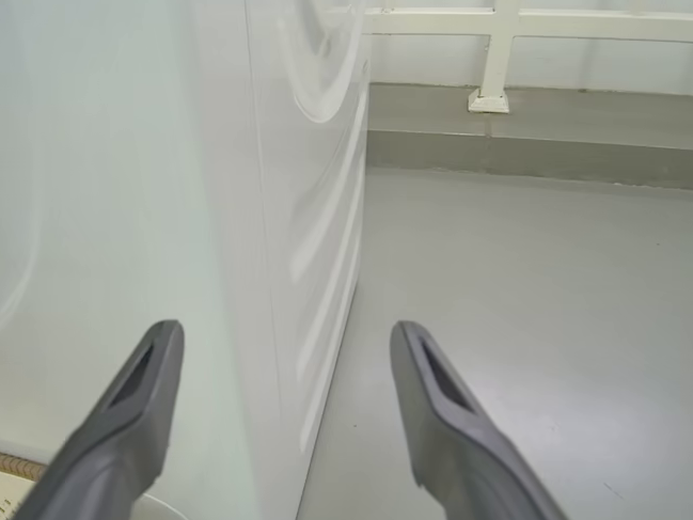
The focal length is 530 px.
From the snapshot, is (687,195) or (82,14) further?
(687,195)

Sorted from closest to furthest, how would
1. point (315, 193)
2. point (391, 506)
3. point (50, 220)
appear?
1. point (50, 220)
2. point (315, 193)
3. point (391, 506)

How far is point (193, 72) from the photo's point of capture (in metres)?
0.153

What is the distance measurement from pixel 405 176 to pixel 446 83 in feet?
0.744

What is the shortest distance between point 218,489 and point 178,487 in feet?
0.105

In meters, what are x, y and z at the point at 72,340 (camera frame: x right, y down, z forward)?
(-0.138, 0.041, 0.246)

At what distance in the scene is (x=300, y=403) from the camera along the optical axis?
384 millimetres

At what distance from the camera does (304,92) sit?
279 millimetres

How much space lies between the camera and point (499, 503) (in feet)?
0.218

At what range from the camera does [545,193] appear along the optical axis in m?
0.900

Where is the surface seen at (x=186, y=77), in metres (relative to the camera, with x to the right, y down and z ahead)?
(-0.049, -0.056, 0.153)

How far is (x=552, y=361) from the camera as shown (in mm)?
632

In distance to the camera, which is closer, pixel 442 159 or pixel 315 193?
pixel 315 193

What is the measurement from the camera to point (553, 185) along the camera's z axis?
91.7 cm

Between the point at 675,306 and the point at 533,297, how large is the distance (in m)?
0.168

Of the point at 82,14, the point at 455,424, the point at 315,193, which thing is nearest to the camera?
the point at 455,424

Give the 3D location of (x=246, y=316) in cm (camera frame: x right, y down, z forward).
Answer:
(-4.6, 2.6, 23.2)

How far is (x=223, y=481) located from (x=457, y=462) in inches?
10.55

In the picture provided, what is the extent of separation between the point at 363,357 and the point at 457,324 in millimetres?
133

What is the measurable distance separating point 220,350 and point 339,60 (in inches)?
9.20

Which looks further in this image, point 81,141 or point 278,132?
point 278,132

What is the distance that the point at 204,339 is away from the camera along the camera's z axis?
225 millimetres

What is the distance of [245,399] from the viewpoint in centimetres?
25.1
